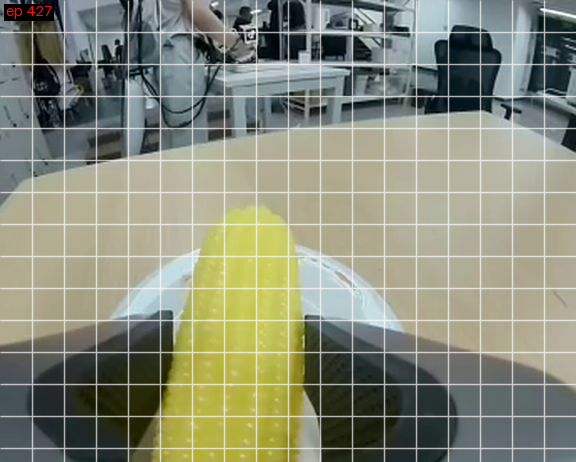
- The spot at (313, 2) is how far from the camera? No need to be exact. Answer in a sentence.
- Seen from the camera, the spot at (313, 2) lies at a depth of 236 centimeters.
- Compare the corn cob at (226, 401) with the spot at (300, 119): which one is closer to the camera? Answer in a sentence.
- Comparing the corn cob at (226, 401) with the spot at (300, 119), the nearer to the camera is the corn cob at (226, 401).
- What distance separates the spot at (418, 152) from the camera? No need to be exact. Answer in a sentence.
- The depth of the spot at (418, 152) is 33 centimeters.
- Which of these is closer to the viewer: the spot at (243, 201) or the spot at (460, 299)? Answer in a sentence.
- Out of the spot at (243, 201) and the spot at (460, 299), closest to the camera is the spot at (460, 299).
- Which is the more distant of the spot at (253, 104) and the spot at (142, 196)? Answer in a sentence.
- In this photo, of the spot at (253, 104) and the spot at (142, 196), the more distant one is the spot at (253, 104).
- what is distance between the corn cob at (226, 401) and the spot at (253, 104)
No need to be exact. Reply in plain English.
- Straight-line distance, the corn cob at (226, 401) to the spot at (253, 104): 314 centimeters.
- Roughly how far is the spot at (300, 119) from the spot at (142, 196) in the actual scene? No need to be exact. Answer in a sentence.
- Measured in 3D, the distance from the spot at (300, 119) to the spot at (142, 196) is 292 centimeters.
